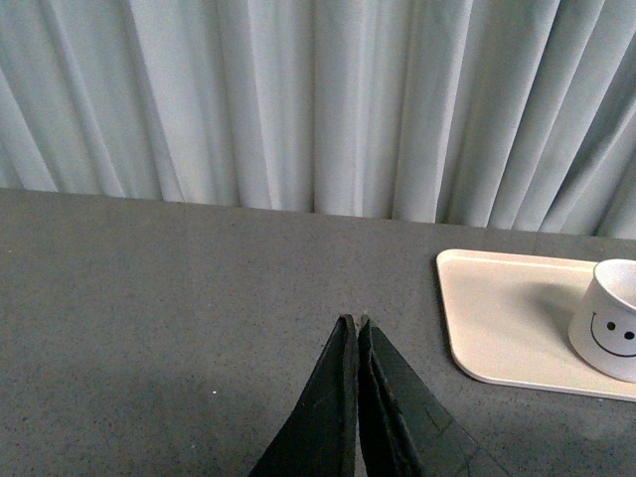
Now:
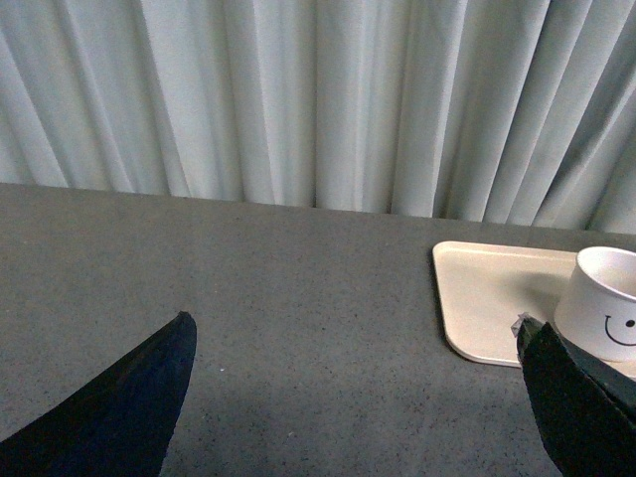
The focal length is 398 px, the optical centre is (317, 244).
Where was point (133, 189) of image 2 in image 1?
[125, 193]
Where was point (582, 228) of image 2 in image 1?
[591, 233]
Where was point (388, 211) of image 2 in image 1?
[389, 216]
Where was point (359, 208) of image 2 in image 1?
[359, 213]
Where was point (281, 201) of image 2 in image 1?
[278, 205]
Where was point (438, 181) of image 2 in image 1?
[441, 185]
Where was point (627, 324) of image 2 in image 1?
out of view
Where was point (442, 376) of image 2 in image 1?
[449, 398]
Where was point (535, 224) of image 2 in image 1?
[542, 229]
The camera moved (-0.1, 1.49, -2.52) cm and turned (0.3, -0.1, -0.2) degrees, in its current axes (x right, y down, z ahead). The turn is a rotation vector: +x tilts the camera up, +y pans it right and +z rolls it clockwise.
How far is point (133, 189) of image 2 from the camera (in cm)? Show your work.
In image 1: (125, 193)
Lens distortion: small
Corrected for the turn = (125, 193) rotated by (-0.3, 0.1, 0.2) degrees = (126, 194)
Shift in x = 126 − 133 = -7 px, too small to triangulate
Estimated depth ≈ 75.1 cm
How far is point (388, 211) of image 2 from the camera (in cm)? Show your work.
In image 1: (389, 216)
Lens distortion: small
Corrected for the turn = (389, 216) rotated by (-0.3, 0.1, 0.2) degrees = (390, 218)
Shift in y = 218 − 211 = 7 px, too small to triangulate
Estimated depth ≈ 73.0 cm
